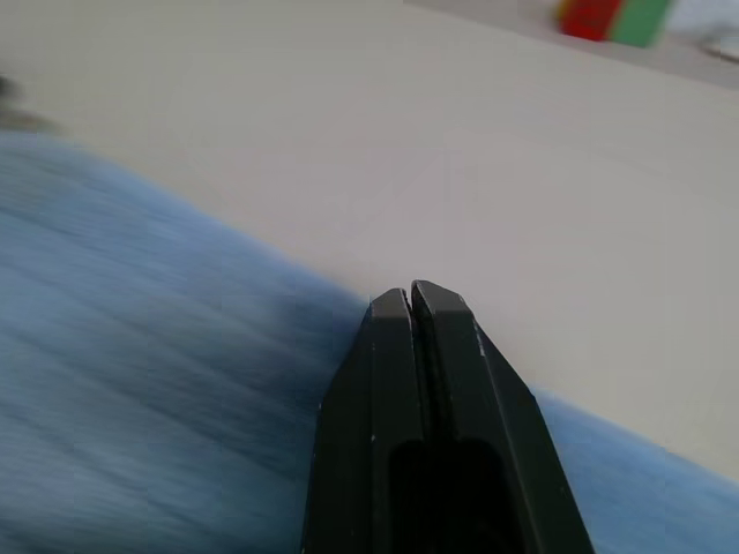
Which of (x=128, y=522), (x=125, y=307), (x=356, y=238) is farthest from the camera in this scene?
(x=356, y=238)

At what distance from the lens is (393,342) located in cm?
7.2

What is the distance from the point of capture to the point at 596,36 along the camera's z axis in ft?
1.266

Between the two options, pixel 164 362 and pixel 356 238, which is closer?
pixel 164 362

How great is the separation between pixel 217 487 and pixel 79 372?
0.036m

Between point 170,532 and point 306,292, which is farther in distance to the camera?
point 306,292

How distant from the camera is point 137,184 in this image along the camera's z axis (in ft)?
0.404

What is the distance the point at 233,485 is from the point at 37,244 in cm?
7.4

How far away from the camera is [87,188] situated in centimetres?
11.6

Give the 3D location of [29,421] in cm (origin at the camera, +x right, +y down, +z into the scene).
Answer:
(-5.8, 2.5, 7.8)

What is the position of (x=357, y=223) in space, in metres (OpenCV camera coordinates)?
(-0.002, -0.016, 0.134)

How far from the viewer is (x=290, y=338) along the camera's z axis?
0.299 feet

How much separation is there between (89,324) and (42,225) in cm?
3.2

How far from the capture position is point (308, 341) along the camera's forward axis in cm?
9.1

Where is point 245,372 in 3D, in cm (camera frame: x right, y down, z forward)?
(-2.2, 1.8, 8.6)

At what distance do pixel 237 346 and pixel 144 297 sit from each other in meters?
0.025

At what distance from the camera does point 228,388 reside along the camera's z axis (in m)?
0.084

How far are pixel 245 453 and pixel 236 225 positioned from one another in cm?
6.2

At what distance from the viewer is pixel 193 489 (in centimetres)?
7.4

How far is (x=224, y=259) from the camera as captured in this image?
0.348ft

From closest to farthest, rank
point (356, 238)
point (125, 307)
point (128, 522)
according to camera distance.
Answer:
point (128, 522)
point (125, 307)
point (356, 238)

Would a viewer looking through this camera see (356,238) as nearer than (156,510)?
No

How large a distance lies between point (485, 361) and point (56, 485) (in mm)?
70
